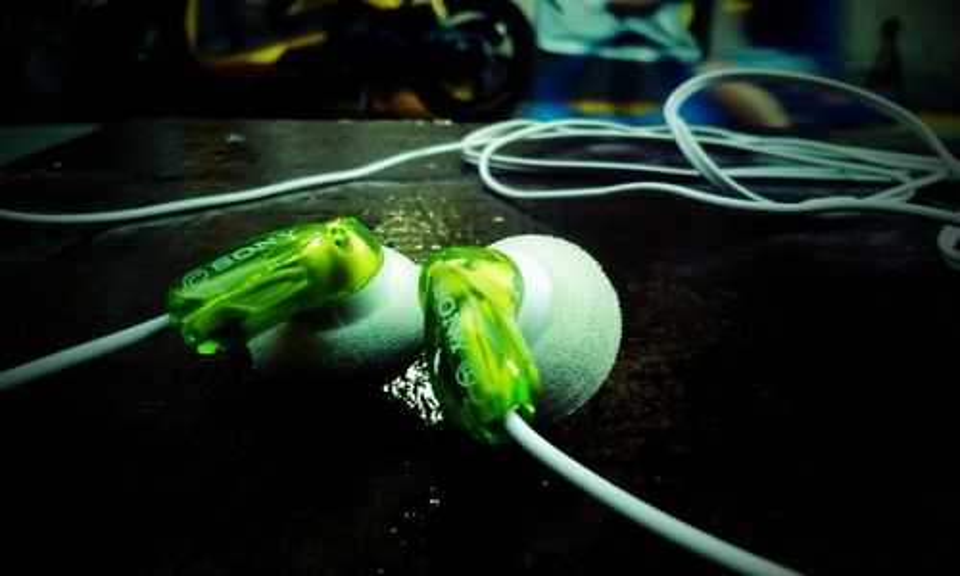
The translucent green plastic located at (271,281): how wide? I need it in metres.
0.008 m.
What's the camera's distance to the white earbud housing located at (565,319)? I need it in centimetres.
6.6 cm.
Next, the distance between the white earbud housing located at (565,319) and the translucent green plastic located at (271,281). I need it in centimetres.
2.9 cm.
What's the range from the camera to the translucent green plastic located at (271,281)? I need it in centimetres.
6.1 cm.
